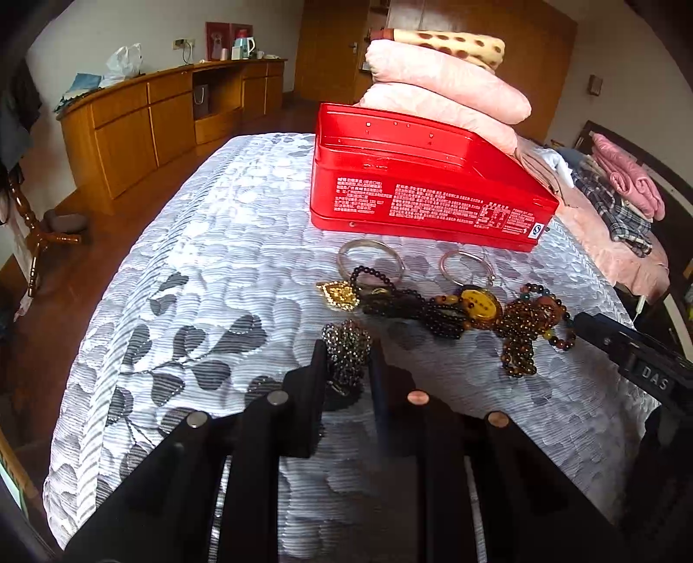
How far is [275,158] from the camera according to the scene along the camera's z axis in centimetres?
31.0

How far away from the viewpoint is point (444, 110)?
2.574 feet

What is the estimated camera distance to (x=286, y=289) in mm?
166

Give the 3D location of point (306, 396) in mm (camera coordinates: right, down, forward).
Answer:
(-14, 36, 80)

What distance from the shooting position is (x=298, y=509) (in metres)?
0.082

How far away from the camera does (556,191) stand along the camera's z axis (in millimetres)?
687

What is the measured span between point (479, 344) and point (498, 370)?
0.86 inches

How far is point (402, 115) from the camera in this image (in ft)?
1.103

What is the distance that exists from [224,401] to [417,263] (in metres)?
0.165

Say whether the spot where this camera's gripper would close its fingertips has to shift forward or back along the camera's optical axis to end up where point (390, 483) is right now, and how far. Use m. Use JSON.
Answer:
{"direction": "back", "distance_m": 0.035}

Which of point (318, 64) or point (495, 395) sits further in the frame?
point (318, 64)

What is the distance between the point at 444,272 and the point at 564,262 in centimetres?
20.4

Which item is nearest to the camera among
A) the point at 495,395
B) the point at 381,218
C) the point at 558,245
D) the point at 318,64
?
the point at 495,395

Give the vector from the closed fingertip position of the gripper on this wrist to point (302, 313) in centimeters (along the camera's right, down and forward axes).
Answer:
(-2.7, -1.8, 2.6)

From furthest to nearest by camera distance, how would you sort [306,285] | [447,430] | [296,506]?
[306,285], [296,506], [447,430]

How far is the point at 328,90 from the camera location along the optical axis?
123.59 inches

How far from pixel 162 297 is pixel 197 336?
0.146 feet

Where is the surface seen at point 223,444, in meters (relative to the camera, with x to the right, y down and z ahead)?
(-0.037, 0.047, 0.062)

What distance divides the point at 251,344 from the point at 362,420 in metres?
0.071

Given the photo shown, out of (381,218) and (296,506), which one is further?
(381,218)

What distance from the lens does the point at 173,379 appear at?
11.2 cm

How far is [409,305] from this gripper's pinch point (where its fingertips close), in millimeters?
51

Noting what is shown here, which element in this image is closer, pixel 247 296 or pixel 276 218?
pixel 247 296

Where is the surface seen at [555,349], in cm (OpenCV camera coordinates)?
(16.5, 5.2, 16.1)

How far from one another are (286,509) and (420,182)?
218mm

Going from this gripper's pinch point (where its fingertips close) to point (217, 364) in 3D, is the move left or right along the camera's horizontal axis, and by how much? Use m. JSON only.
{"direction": "left", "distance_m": 0.069}

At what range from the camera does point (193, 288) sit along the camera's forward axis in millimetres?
155
